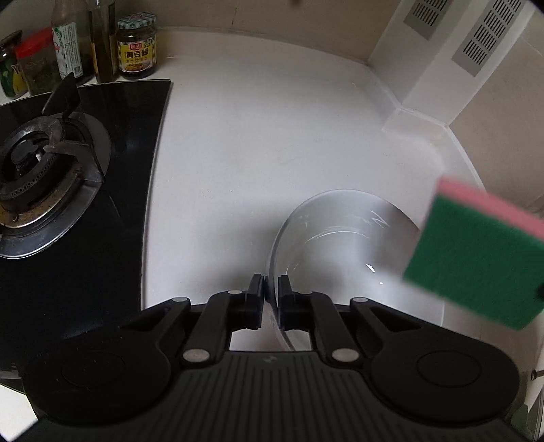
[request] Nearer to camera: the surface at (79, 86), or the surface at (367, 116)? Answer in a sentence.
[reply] Of the surface at (79, 86) and the surface at (367, 116), the one in front from the camera's view is the surface at (79, 86).
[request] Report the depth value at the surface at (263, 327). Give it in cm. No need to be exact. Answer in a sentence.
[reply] Seen from the camera, the surface at (263, 327) lies at a depth of 20 centimeters.
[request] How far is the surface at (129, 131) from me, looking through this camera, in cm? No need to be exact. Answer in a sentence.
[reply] The depth of the surface at (129, 131) is 25 centimeters.
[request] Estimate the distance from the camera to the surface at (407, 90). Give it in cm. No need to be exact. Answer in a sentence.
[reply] The z-distance from the camera to the surface at (407, 90) is 34 centimeters.
